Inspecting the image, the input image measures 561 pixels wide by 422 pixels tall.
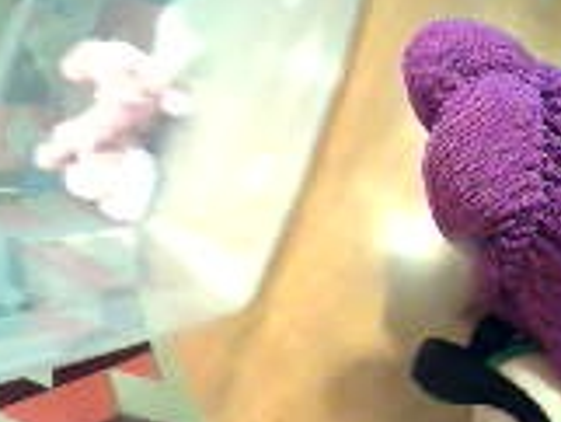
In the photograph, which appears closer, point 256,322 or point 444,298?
point 444,298

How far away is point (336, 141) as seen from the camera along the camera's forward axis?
15.6cm

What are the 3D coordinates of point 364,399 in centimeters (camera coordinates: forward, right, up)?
(12.3, 5.0, -10.2)

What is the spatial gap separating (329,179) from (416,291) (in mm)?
76

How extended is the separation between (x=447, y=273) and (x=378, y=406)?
0.081 m

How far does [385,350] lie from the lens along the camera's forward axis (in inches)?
4.85

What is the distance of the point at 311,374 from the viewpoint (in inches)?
5.64

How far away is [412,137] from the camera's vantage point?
5.17 inches

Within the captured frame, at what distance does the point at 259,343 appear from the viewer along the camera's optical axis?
0.551ft

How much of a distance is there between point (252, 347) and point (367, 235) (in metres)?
0.109

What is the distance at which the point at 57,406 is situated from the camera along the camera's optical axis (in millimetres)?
647

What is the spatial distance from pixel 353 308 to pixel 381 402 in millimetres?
56

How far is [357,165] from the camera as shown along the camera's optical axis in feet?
0.482

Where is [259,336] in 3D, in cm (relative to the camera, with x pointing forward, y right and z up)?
(16.9, -1.3, -8.4)

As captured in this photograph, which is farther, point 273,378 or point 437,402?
point 273,378

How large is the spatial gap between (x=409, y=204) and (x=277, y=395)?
0.146 m

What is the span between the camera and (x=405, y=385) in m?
0.113

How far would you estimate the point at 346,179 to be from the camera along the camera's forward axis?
149 millimetres

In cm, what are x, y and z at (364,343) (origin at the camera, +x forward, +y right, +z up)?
(13.0, 4.6, -6.9)

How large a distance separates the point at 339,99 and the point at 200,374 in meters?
0.235
